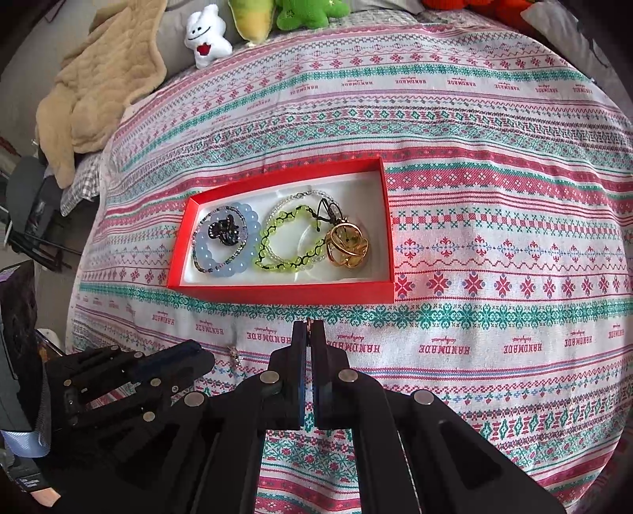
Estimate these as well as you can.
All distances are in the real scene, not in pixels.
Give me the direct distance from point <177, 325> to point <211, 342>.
0.052 m
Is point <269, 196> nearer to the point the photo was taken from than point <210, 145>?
Yes
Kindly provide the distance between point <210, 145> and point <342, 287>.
0.278 m
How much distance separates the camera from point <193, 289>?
0.183 m
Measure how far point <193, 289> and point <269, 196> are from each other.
0.100 m
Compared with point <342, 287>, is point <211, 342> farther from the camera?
Yes
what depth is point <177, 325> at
0.234 m
